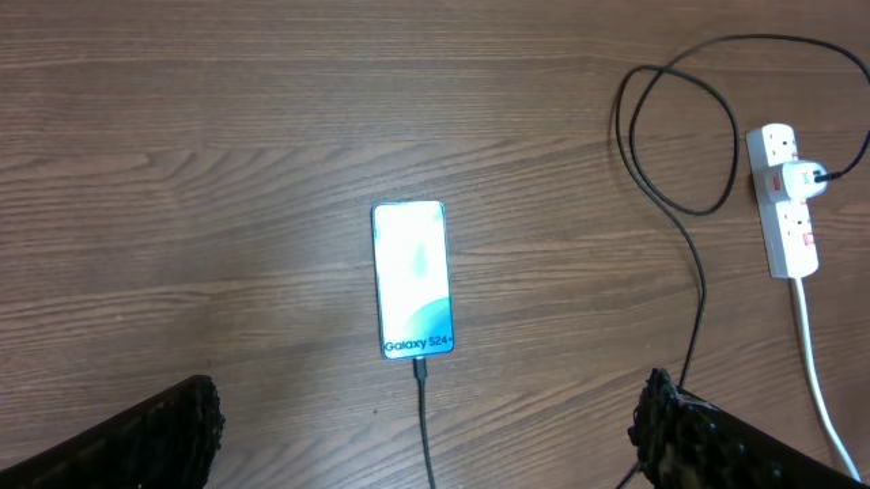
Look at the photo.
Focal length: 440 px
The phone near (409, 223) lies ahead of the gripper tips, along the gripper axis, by 0.348 metres.
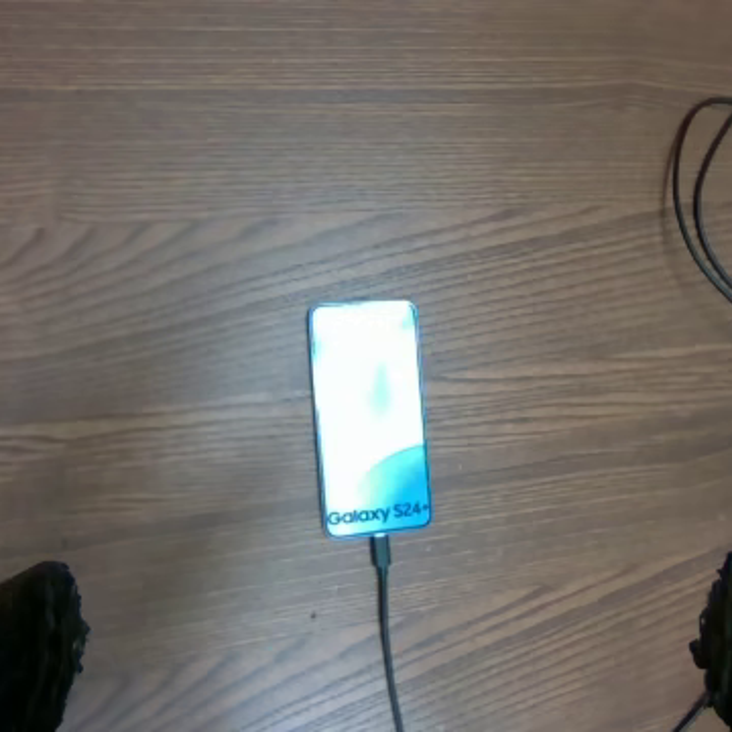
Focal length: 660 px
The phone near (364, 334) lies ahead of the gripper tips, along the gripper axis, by 0.348 metres.
